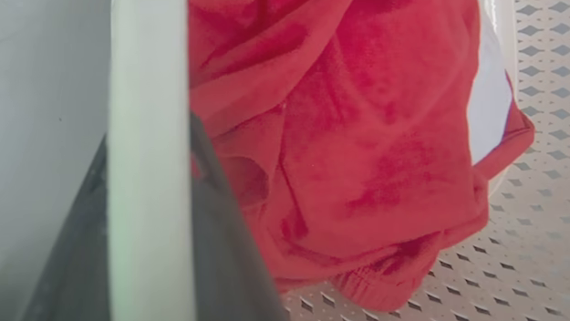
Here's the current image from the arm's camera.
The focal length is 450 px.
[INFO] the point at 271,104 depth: 17.9 cm
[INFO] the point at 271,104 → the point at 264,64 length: 1.7 cm
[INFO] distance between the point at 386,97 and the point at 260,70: 5.8 cm
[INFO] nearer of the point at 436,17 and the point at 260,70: the point at 260,70
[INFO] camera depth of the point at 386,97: 19.9 cm
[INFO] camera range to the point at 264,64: 17.2 cm
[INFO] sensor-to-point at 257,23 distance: 18.3 cm
